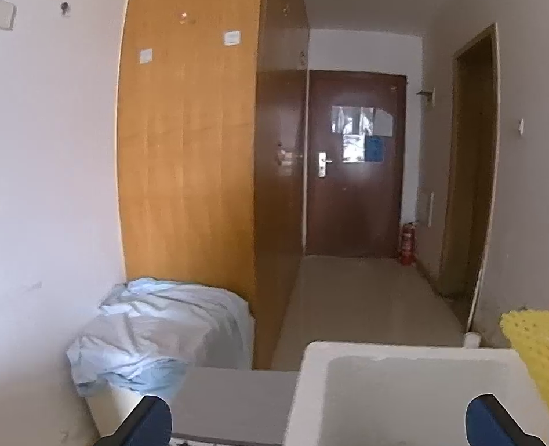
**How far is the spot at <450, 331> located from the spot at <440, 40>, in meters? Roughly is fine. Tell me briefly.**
The 3D distance between the spot at <450, 331> and the spot at <440, 40> comes to 2.6 m.

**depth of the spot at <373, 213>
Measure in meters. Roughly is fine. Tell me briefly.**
The camera is separated from the spot at <373, 213> by 3.7 m.

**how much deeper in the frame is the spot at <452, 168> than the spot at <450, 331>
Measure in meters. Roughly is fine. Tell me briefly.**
Measured from the camera, the spot at <452, 168> sits behind the spot at <450, 331> by 0.5 m.

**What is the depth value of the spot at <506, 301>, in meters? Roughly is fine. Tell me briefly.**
From the viewpoint of this photo, the spot at <506, 301> is 1.6 m away.

